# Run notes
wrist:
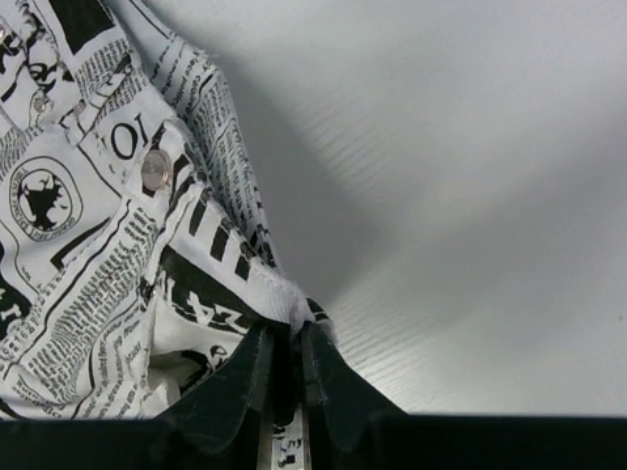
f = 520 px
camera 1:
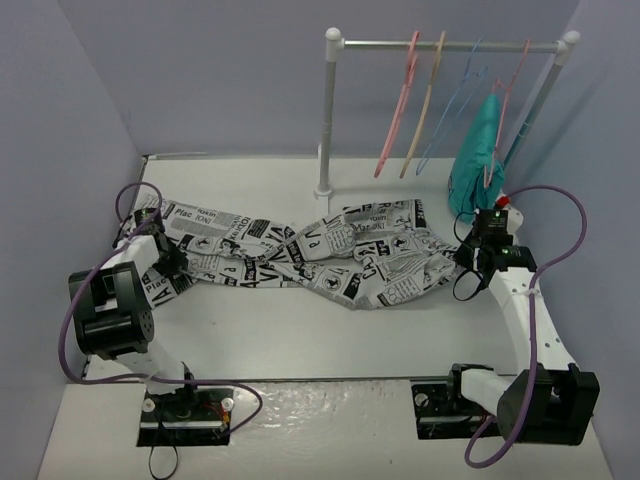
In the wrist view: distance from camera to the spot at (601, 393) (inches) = 10.3
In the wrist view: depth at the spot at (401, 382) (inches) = 10.9
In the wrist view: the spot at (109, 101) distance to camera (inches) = 10.2
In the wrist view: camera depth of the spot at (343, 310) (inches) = 10.9
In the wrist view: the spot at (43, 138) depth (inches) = 10.6
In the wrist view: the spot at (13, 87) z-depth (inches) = 10.6
